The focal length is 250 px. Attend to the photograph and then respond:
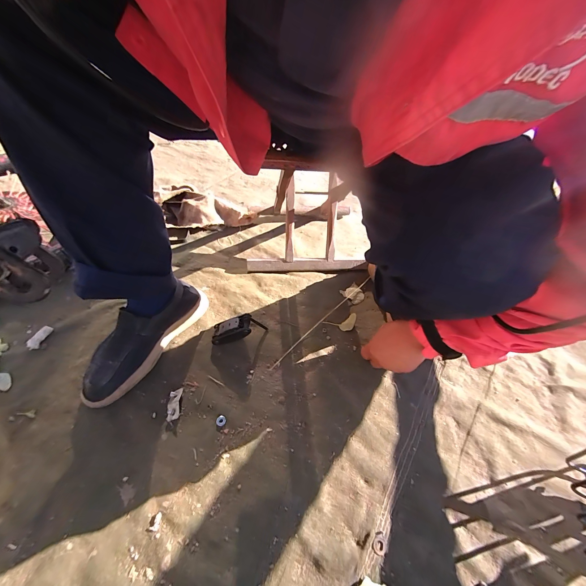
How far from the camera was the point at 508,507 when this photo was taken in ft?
1.23

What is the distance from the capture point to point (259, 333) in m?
0.54

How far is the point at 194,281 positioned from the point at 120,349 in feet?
0.75

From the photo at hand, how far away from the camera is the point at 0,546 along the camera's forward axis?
31.9cm

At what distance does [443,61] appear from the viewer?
0.11m

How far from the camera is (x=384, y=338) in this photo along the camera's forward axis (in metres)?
0.45

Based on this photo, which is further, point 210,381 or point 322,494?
point 210,381

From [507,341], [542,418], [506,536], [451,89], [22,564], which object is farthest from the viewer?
[542,418]

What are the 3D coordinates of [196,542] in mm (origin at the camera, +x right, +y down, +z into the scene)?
(-127, 329, 333)

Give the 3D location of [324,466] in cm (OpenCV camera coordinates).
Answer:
(5.0, 27.4, 39.7)

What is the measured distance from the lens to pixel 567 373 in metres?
0.52

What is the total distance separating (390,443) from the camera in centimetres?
42.0

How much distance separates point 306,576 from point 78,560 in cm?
28.7

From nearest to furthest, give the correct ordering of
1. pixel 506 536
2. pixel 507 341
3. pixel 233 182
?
1. pixel 507 341
2. pixel 506 536
3. pixel 233 182

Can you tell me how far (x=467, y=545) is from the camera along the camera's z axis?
1.126 ft

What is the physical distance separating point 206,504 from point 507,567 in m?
0.41

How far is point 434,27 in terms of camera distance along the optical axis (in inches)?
4.33

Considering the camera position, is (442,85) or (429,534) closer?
(442,85)

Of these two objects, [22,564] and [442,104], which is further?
[22,564]

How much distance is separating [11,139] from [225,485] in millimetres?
505

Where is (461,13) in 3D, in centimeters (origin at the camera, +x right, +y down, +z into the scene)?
(6.7, -11.1, 10.1)

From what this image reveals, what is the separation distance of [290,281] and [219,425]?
0.35 meters

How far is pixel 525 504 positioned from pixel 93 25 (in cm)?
76.9
